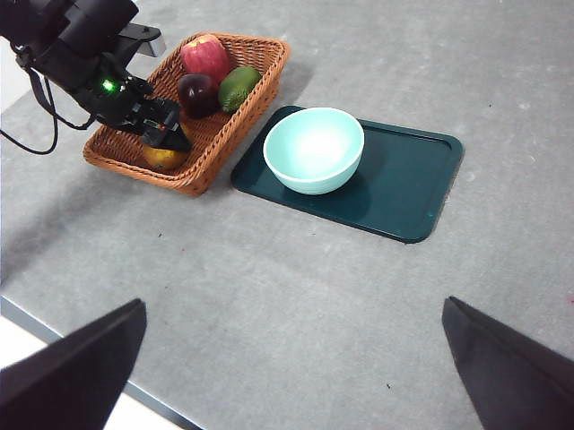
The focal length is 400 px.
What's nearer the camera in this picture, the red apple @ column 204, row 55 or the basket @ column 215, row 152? The basket
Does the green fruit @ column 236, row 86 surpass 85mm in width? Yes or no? No
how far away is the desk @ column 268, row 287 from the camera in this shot Roughly 438mm
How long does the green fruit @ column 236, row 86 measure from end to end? Roughly 74mm
